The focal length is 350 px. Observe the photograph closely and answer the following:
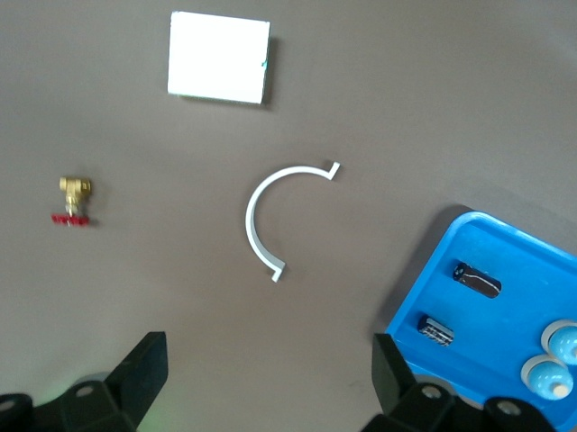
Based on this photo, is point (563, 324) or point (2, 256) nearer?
point (563, 324)

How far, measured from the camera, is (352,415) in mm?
601

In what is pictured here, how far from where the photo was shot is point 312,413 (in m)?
0.606

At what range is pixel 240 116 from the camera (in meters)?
0.507

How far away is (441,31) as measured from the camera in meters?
0.463

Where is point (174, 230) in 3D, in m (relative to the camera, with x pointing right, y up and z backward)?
(-0.185, -0.018, -0.553)

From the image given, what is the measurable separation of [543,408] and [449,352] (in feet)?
0.597

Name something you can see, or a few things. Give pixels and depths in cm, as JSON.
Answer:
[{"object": "capacitor", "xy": [476, 278], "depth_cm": 50.1}, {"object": "bells", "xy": [563, 342], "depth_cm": 50.5}, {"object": "small brass valve", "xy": [72, 200], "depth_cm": 53.5}]

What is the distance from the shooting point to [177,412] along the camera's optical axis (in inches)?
24.67

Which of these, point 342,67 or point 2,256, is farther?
point 2,256

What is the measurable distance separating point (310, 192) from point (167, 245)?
0.803 ft

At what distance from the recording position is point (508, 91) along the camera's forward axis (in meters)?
0.472

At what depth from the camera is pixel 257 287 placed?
56.3 cm

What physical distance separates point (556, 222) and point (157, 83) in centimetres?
61.7

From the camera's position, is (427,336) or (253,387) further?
(253,387)

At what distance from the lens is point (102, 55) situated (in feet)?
1.652

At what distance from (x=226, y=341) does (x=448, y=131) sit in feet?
1.565

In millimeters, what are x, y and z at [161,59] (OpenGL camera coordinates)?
(-186, 230, -499)
